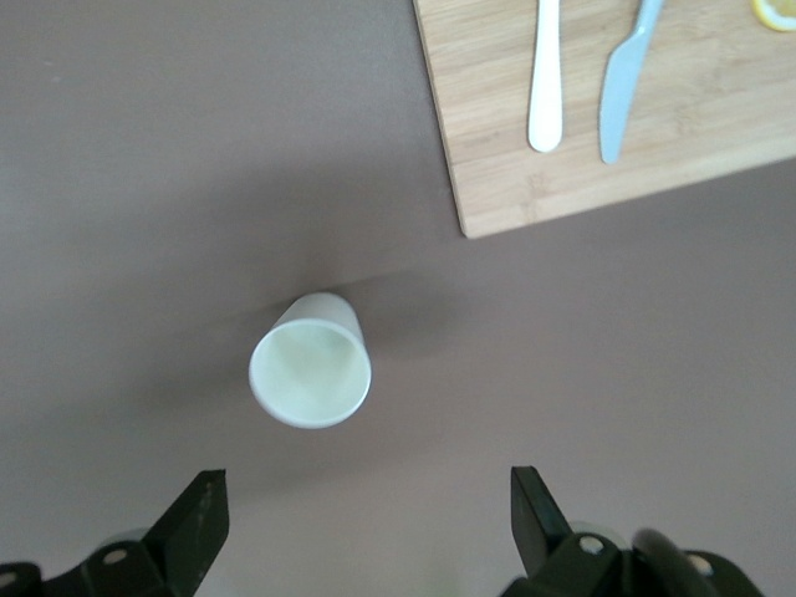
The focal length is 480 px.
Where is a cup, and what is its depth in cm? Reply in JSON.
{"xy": [321, 347], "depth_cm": 37.4}
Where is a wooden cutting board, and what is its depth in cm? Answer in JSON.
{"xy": [714, 112], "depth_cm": 33.7}
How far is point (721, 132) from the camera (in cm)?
34.2
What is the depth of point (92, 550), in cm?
43.9
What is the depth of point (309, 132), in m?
0.333
